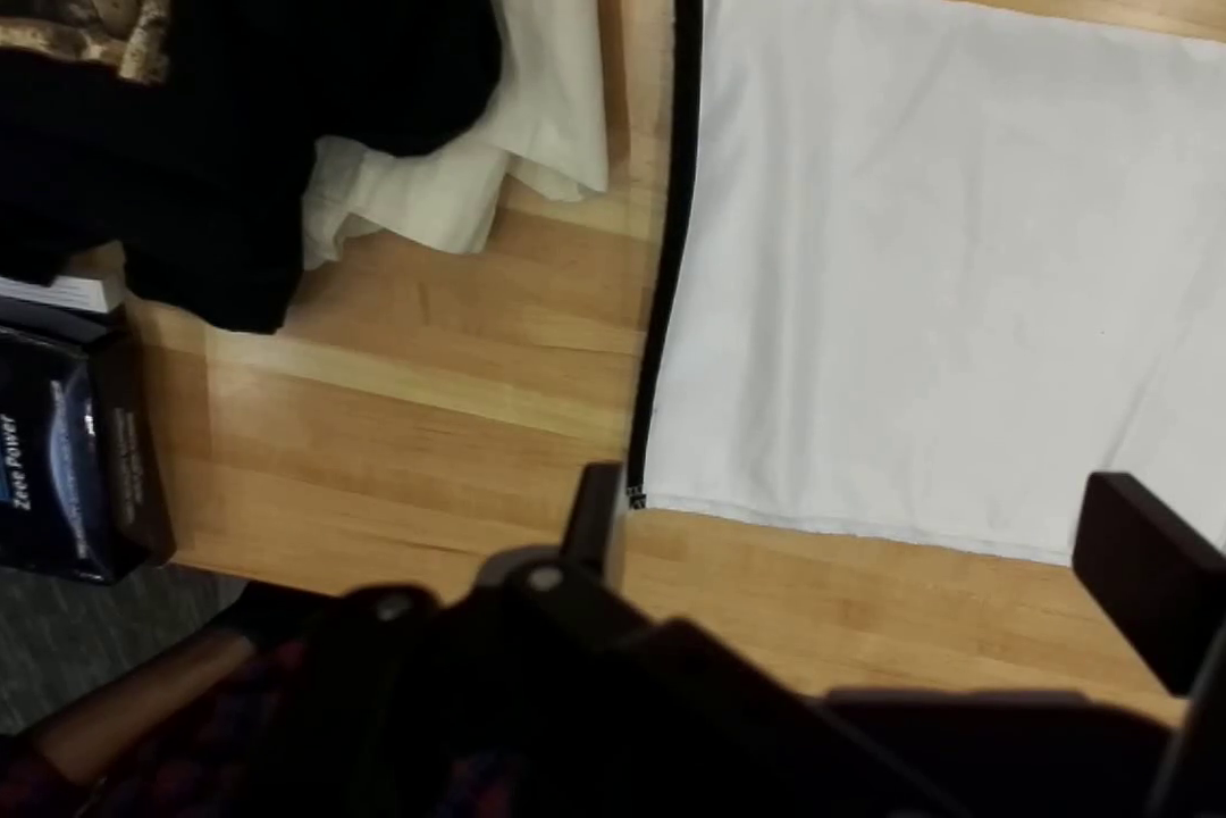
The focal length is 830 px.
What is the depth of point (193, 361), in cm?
49.8
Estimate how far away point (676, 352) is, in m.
0.47
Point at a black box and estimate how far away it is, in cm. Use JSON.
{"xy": [58, 443], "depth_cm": 46.3}
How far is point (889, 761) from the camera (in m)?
0.07
